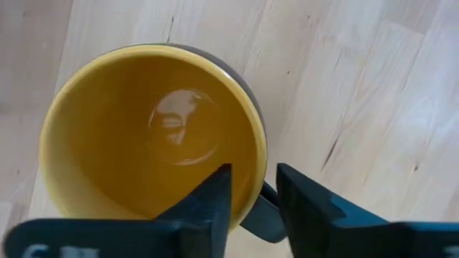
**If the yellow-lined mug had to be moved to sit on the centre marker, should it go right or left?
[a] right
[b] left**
a

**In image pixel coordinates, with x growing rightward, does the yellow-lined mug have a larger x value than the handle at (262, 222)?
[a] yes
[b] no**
b

